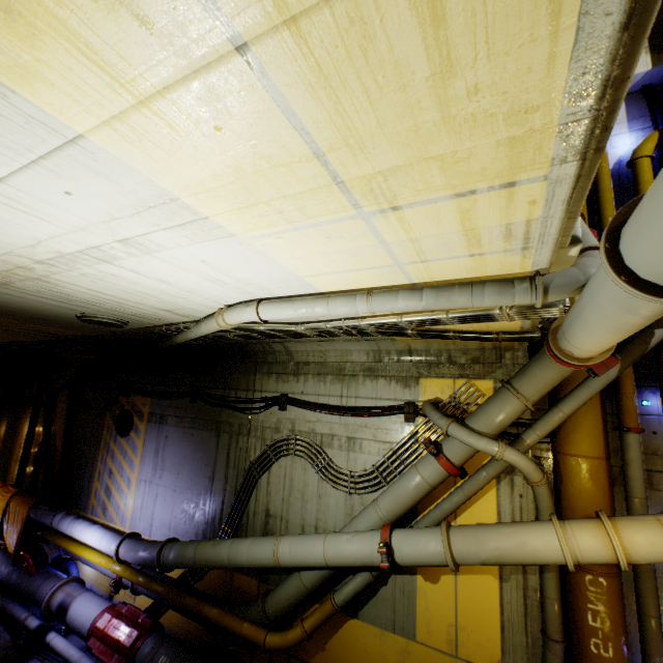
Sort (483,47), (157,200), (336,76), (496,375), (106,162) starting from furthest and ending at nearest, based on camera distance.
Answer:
(496,375) > (157,200) > (106,162) > (336,76) > (483,47)

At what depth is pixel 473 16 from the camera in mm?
1054

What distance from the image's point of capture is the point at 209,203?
221cm

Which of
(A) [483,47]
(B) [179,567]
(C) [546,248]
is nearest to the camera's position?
(A) [483,47]

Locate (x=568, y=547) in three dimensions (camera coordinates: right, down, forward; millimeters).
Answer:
(2940, 2683, 4117)

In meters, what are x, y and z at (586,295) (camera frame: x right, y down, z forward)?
(1.93, -0.27, 2.50)

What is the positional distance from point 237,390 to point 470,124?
26.6 feet

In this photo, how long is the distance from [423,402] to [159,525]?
25.8 feet

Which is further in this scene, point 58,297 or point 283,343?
point 283,343

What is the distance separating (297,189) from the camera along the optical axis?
6.54 feet

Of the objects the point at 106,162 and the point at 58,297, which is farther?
the point at 58,297

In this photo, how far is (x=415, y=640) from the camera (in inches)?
224

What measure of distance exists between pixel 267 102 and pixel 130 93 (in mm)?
591

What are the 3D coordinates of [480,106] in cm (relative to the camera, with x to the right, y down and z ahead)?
(61, -93, 137)

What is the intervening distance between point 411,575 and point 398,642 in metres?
1.13

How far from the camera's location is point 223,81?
133 cm

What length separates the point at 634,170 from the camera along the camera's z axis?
5.73 metres

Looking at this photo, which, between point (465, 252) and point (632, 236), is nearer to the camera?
point (632, 236)

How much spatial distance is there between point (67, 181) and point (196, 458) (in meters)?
8.16

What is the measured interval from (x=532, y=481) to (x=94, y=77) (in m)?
6.33

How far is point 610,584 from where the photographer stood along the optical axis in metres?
4.59

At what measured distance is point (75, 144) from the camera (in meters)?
1.74

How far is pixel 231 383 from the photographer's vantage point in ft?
28.6
